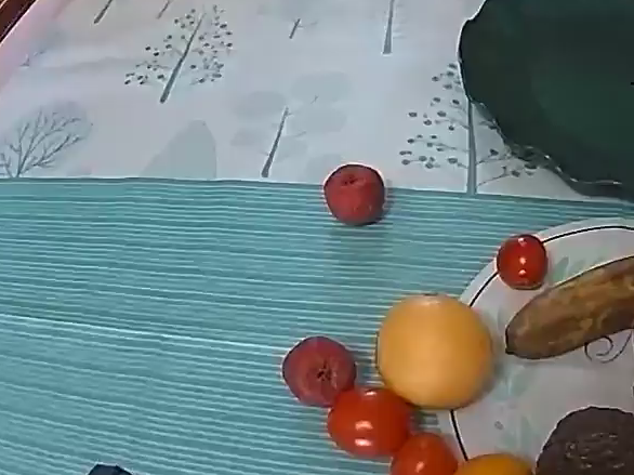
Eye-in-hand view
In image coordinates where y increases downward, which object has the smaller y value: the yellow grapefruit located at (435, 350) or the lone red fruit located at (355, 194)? the lone red fruit
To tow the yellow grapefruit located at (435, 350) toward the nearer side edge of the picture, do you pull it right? yes
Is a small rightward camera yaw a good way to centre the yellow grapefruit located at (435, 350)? yes
